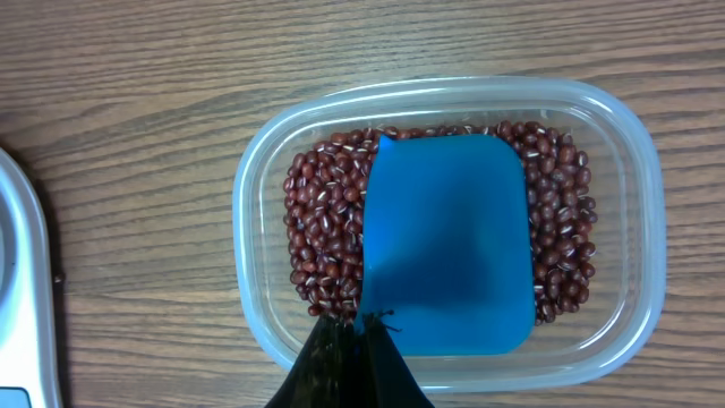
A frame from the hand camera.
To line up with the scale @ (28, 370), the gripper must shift left.
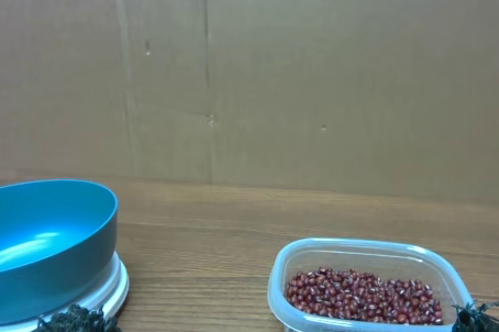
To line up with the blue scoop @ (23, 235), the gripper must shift left.
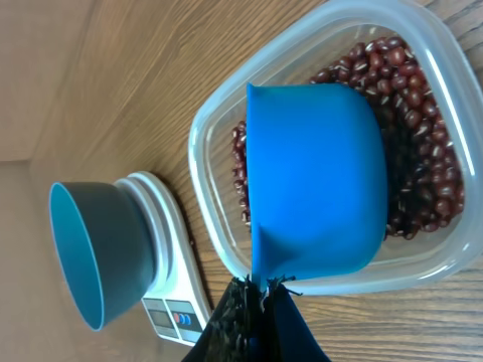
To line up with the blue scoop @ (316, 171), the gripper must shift right.
